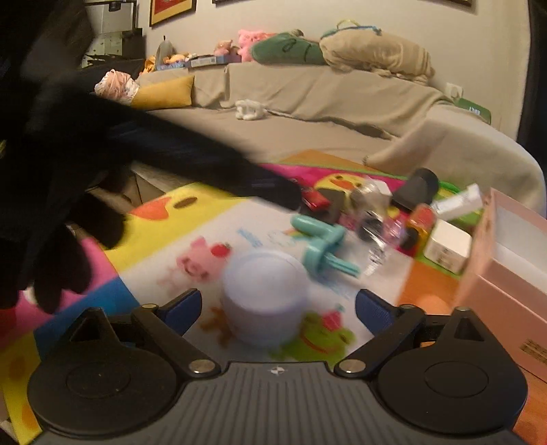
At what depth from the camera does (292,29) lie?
1.04 meters

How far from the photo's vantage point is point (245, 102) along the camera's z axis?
3.157ft

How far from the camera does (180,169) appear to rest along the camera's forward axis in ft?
0.28

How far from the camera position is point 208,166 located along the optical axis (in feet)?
0.28

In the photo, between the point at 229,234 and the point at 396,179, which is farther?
the point at 396,179

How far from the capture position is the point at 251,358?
0.471ft

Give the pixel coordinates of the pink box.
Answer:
(506,260)

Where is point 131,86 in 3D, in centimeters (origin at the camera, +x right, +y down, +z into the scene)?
(-119.8, -117.8, 159.2)

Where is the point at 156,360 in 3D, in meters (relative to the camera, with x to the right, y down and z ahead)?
(-0.031, 0.033, 0.054)

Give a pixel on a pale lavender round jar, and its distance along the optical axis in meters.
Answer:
[264,296], 0.121 meters

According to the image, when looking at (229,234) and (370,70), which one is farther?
(370,70)

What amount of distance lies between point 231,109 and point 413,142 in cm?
103.2

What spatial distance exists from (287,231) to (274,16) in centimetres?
148.2

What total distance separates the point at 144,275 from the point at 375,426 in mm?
204

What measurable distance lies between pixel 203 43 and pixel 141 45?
39.58 inches

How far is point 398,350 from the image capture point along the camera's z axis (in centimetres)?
6.3

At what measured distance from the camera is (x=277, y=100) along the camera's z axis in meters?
1.12

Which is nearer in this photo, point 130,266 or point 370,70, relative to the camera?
point 130,266

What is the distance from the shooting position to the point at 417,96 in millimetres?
772
